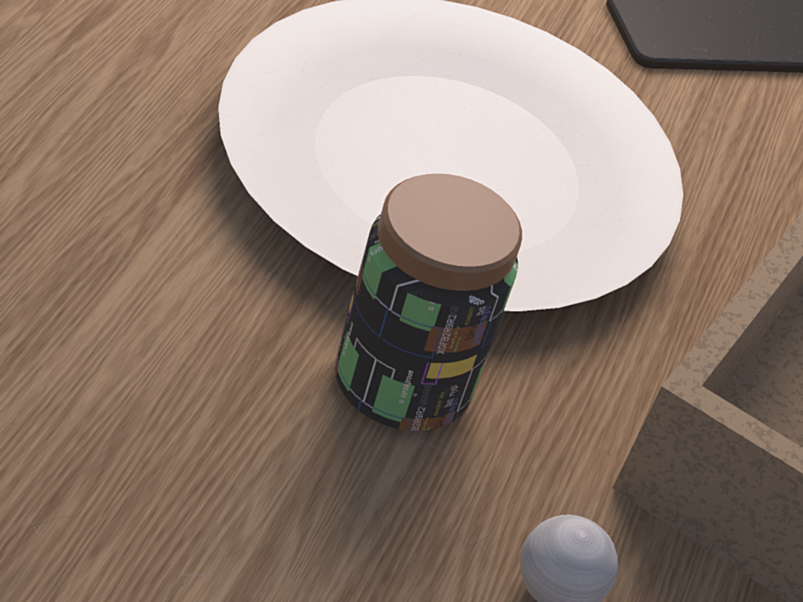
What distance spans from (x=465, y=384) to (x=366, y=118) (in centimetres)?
22.9

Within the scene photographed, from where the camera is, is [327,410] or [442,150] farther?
[442,150]

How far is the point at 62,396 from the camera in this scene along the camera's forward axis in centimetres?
74.4

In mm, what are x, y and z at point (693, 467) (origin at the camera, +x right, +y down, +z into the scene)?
(133, 76, 738)

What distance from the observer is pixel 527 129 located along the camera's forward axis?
37.43 inches

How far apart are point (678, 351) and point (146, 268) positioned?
0.919 feet

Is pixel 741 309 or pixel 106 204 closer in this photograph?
pixel 741 309

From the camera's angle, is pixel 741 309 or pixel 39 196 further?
pixel 39 196

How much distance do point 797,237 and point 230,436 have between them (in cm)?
30.3

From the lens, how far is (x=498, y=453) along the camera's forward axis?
0.775 metres

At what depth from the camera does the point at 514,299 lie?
0.825 m

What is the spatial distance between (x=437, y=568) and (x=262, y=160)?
258 millimetres

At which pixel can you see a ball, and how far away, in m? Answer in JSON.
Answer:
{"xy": [569, 561], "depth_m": 0.689}

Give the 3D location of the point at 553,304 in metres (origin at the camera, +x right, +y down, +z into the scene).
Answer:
(0.078, 0.002, 0.825)

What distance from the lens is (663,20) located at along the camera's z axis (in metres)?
1.055

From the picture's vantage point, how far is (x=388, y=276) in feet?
2.329

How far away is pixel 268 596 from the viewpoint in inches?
27.22

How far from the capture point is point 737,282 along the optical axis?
90.0 cm
